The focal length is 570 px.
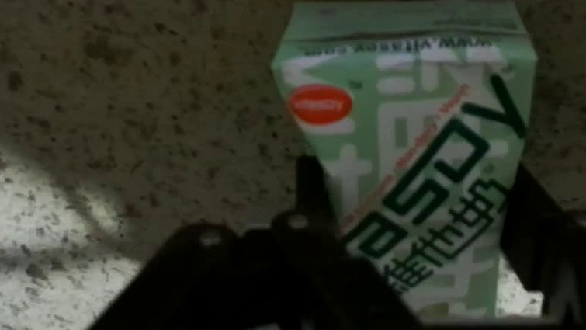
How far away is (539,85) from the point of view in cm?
17.6

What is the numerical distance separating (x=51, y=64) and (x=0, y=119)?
0.03m

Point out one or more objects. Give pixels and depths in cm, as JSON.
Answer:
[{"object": "juice box", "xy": [421, 95], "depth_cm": 13.9}]

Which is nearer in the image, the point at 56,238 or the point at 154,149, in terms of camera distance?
the point at 154,149

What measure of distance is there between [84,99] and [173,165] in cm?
3.9

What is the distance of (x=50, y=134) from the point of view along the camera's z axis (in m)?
0.21

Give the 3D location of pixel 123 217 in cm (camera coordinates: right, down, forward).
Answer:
(-6.7, 2.1, 23.0)

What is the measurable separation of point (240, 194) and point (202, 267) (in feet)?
0.35

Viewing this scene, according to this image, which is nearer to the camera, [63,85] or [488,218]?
[488,218]

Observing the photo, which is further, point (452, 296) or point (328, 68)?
point (452, 296)

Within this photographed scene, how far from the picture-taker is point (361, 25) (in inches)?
5.86

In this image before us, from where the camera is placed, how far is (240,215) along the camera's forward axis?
0.22m

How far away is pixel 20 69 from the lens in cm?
19.8

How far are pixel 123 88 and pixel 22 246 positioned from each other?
97 millimetres

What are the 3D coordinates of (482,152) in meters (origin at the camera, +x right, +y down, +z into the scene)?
(0.049, -0.003, 0.145)

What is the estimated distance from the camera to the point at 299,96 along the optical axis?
0.470 feet

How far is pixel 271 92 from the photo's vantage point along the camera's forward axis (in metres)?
0.19

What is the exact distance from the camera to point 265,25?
0.18m
